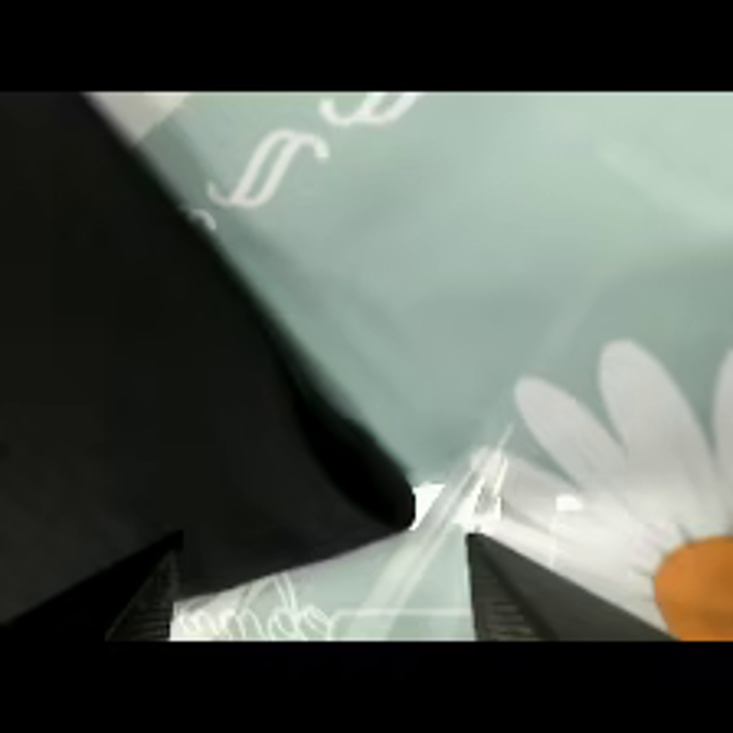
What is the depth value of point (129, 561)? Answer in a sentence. From where the picture was taken, point (129, 561) is about 172mm away.
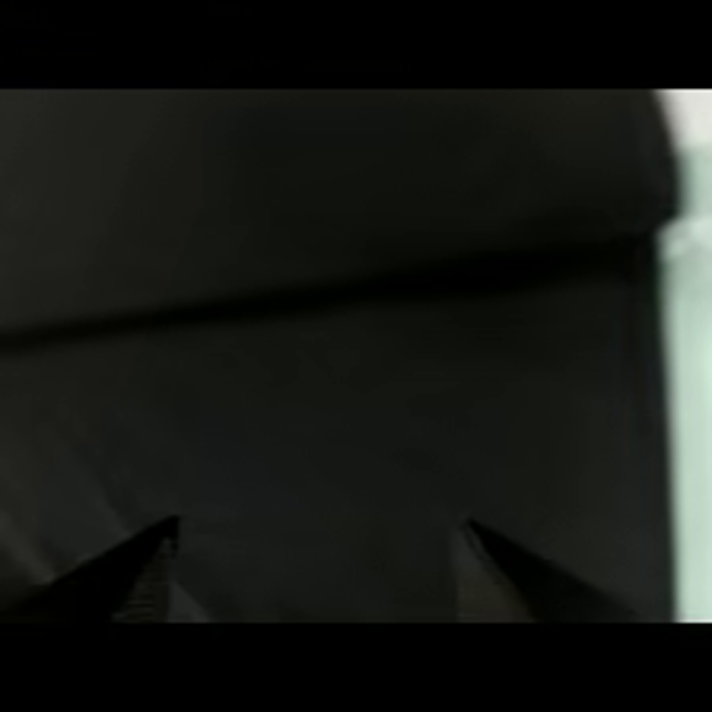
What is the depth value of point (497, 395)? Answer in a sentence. From where the picture was taken, point (497, 395) is about 205mm away.
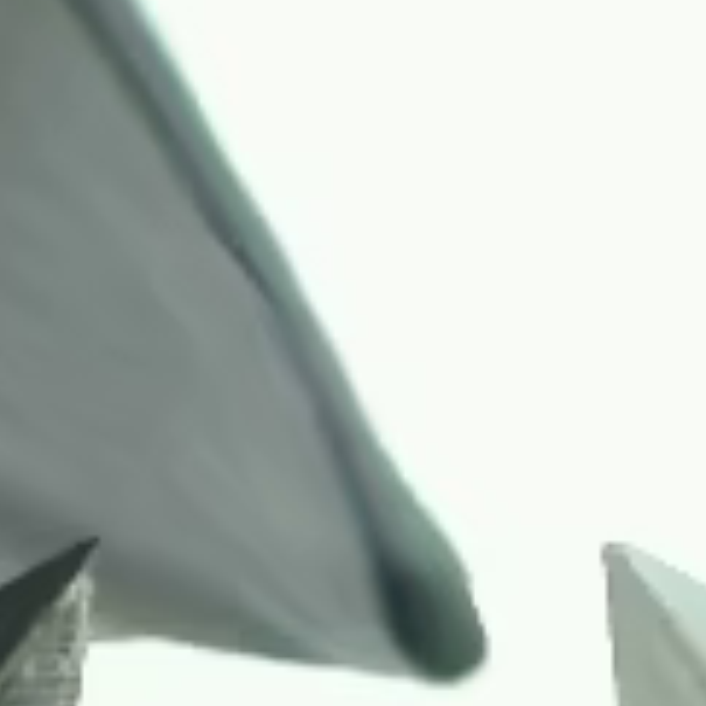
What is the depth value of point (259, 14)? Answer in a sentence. From where the picture was taken, point (259, 14) is about 179mm away.
